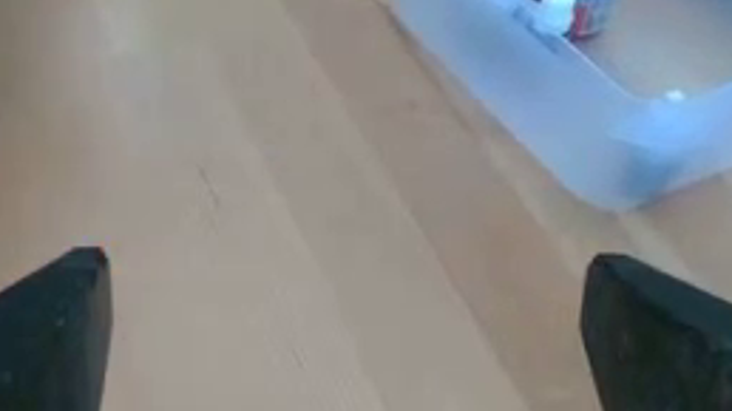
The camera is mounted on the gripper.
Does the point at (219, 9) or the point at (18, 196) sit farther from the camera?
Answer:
The point at (219, 9)
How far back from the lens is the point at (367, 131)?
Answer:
41.7 centimeters
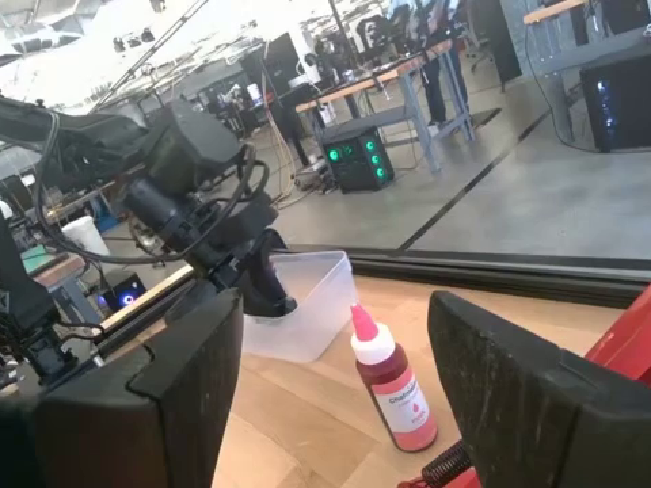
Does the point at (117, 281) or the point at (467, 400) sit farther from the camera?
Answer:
The point at (117, 281)
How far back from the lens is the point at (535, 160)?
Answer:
301.4 centimeters
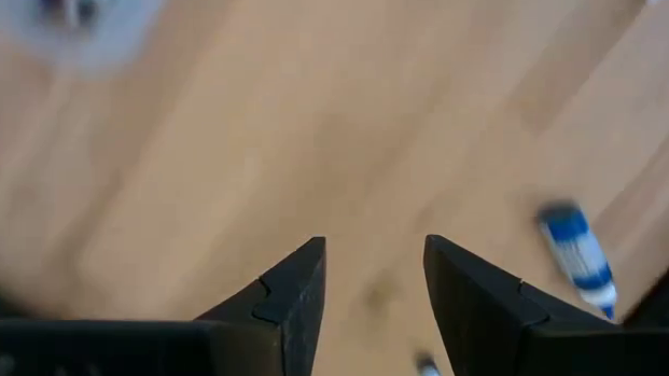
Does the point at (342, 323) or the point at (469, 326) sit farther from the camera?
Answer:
The point at (342, 323)
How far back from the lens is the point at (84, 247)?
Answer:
31.6 centimeters
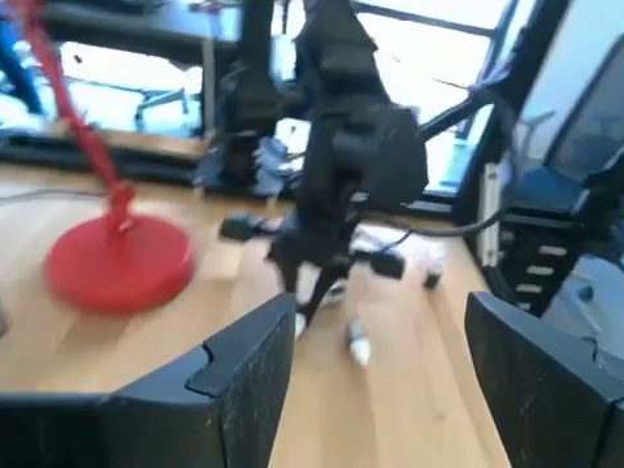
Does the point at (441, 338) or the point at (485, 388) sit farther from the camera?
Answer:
The point at (441, 338)
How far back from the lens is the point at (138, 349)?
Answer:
39.4 centimeters
